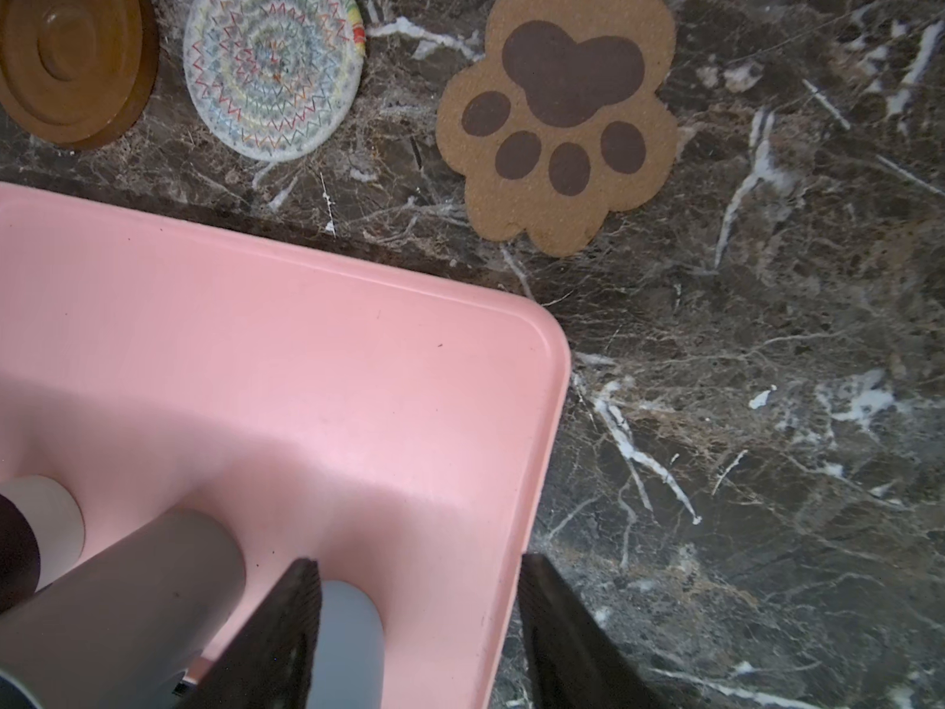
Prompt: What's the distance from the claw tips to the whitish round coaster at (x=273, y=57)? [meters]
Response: Roughly 0.248m.

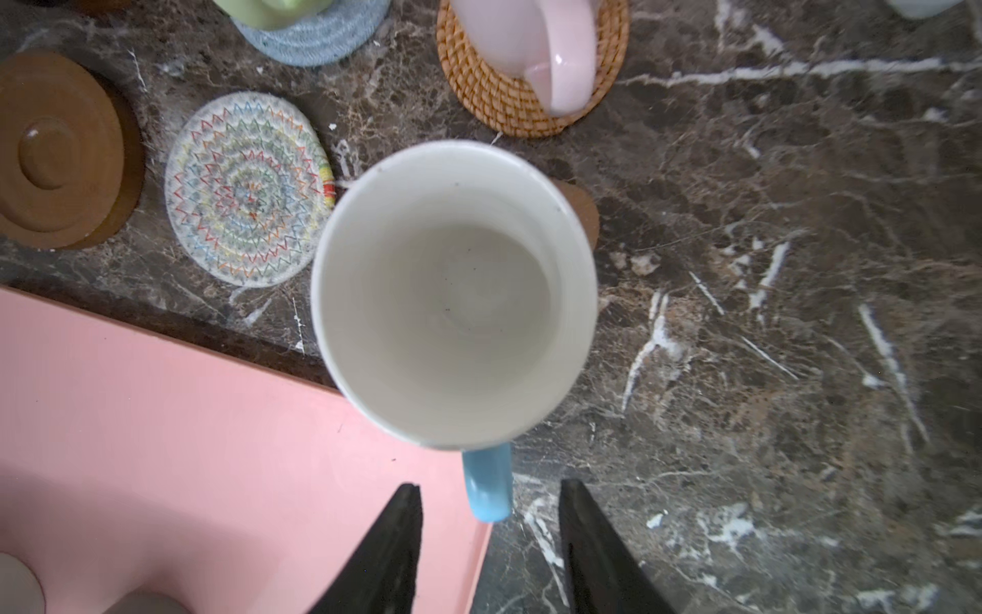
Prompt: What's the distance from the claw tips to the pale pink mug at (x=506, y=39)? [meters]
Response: Roughly 0.165m.

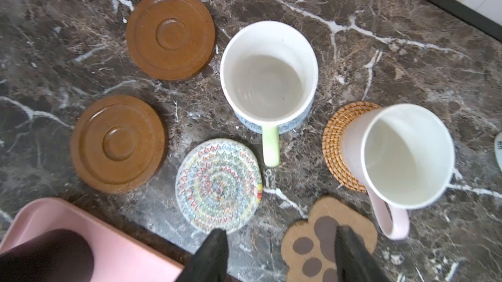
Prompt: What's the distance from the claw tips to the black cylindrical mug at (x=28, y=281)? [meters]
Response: Roughly 0.267m.

